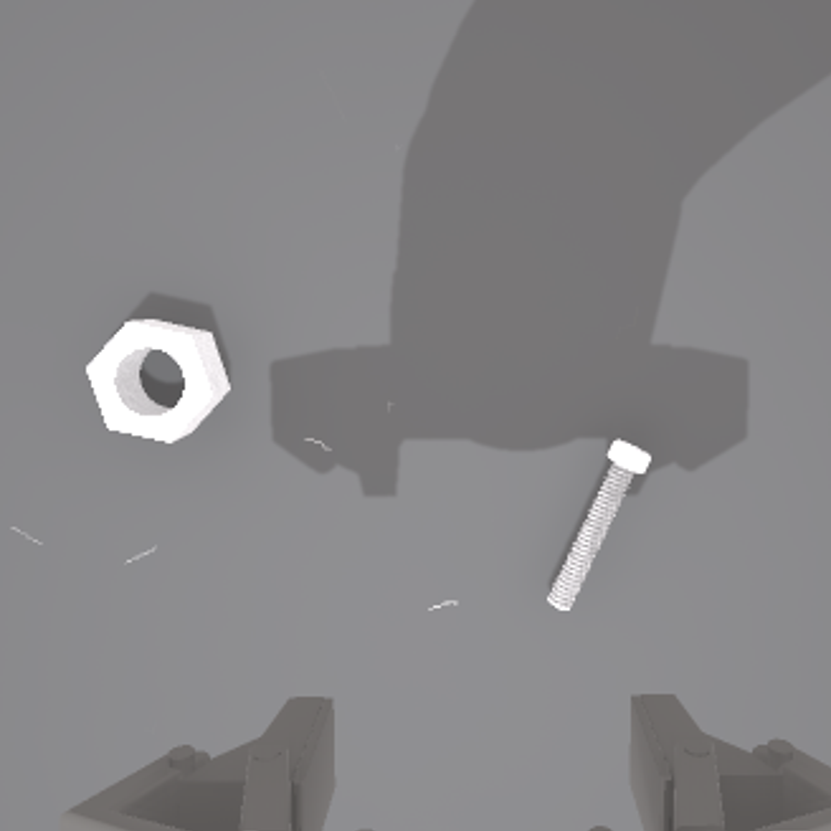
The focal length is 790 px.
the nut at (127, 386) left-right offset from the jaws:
4.2 inches to the left
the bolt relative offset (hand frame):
1.4 inches to the right, 1.0 inches up, 3.1 inches forward
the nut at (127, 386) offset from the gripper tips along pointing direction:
3.1 inches
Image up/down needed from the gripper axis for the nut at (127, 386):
up
